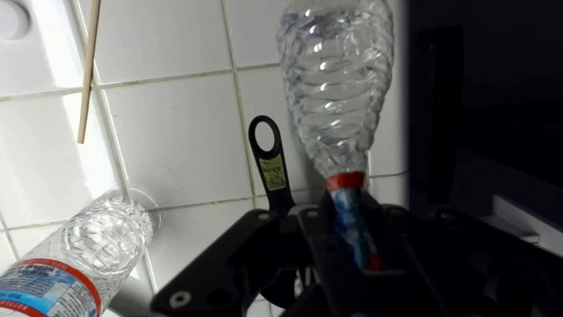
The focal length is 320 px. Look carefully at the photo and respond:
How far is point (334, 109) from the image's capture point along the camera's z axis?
0.460 ft

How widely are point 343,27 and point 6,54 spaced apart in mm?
272

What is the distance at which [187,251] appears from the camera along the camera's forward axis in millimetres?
308

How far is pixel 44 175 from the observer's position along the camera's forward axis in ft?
0.925

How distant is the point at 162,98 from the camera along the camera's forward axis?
0.269 meters

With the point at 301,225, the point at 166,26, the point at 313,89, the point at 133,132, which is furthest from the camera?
the point at 133,132

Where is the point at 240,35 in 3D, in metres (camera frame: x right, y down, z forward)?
(-0.035, -0.101, 0.259)

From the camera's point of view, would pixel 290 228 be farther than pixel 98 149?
No

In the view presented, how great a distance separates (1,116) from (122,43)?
0.120 meters

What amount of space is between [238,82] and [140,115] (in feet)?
0.286

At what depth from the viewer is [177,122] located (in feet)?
0.903

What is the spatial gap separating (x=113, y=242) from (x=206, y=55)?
0.164m

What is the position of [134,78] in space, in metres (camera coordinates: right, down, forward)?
(-0.122, -0.068, 0.264)

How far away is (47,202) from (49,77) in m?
0.111

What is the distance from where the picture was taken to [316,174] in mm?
293

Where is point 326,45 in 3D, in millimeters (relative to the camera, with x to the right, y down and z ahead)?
(18, -49, 137)

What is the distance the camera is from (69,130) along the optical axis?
27.3 centimetres

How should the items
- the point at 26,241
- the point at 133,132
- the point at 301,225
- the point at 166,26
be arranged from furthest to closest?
the point at 26,241
the point at 133,132
the point at 166,26
the point at 301,225

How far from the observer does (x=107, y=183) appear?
286 mm

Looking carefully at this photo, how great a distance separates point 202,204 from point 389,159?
175 millimetres

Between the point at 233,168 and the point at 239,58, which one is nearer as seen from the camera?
the point at 239,58

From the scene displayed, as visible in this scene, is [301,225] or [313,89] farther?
[313,89]

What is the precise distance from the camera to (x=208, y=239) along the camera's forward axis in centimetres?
30.5
